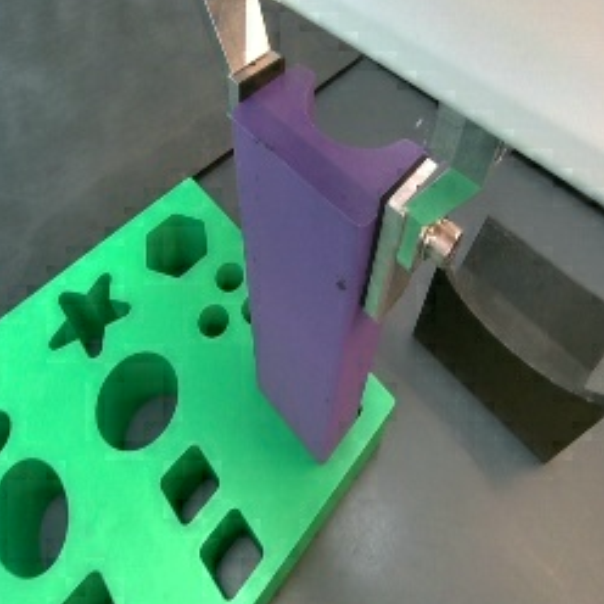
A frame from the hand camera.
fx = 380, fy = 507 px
farther from viewpoint point (310, 524) vs point (544, 519) - point (544, 519)
distance from point (368, 269) to point (252, 130) - 0.052 meters
point (388, 478) depth beyond point (252, 130) - 0.148 meters
